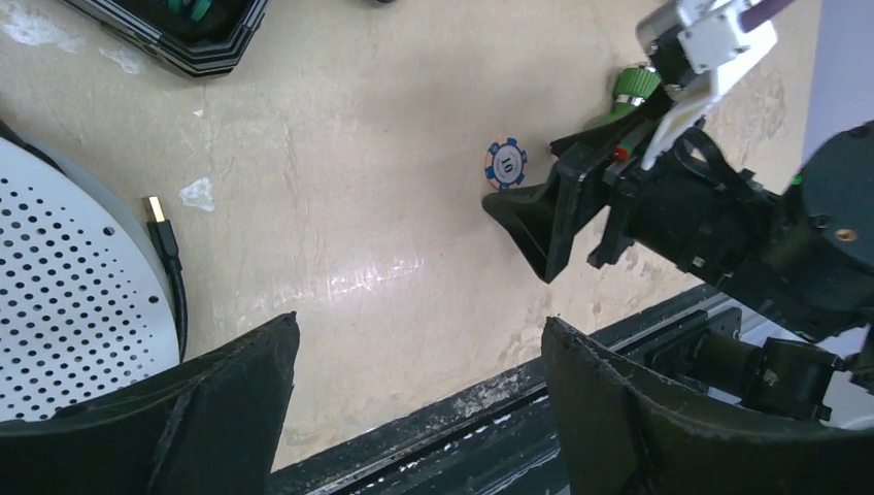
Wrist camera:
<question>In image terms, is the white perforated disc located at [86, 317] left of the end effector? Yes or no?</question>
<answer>Yes.</answer>
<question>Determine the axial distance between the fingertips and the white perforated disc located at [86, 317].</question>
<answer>9 mm.</answer>
